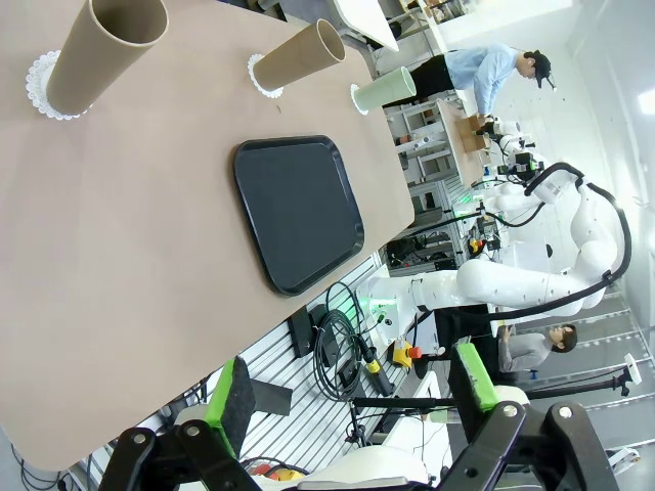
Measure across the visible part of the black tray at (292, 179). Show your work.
Actual size ≈ 26.4 cm
Edge pixels: (278, 140), (323, 276)
Apparent size = √((323 - 278)² + (276 - 140)²) = 143 px
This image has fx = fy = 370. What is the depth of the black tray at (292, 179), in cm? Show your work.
Distance = focal length · actual size / apparent size = 370 · 26.4 / 143 = 68.3 cm
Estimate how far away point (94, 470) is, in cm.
38.3
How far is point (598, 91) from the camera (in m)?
3.303
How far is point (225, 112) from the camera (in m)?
0.558
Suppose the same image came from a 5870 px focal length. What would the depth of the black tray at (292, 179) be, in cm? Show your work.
Distance = focal length · actual size / apparent size = 5870 · 26.4 / 143 = 1083.7 cm
